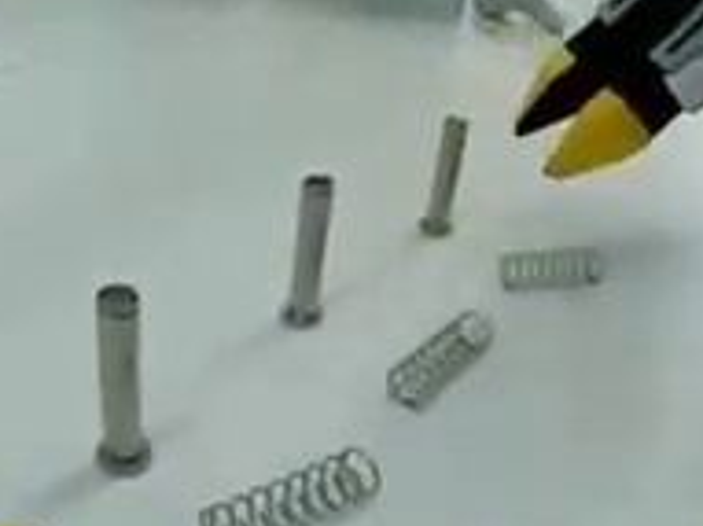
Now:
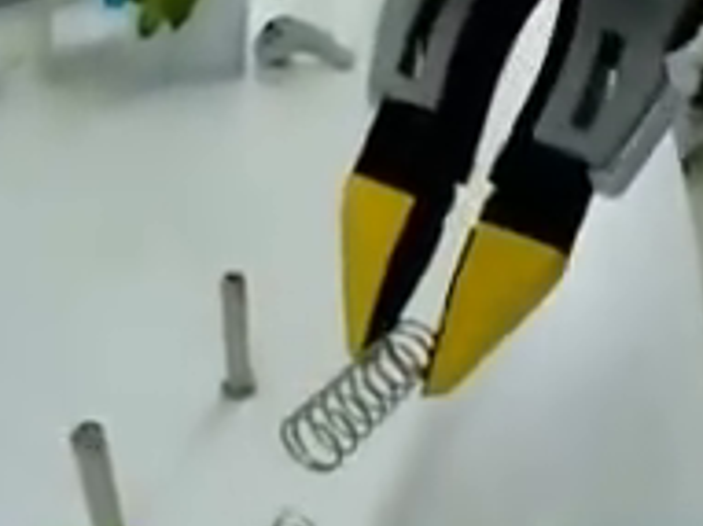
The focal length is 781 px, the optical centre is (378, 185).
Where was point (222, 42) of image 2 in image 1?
out of view
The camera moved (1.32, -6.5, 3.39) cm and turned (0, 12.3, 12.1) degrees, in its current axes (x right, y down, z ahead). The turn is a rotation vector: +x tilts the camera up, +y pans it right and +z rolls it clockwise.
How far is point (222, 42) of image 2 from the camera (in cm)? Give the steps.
Same point in image 1: out of view, so can't triangulate
Estimated depth: about 85.4 cm
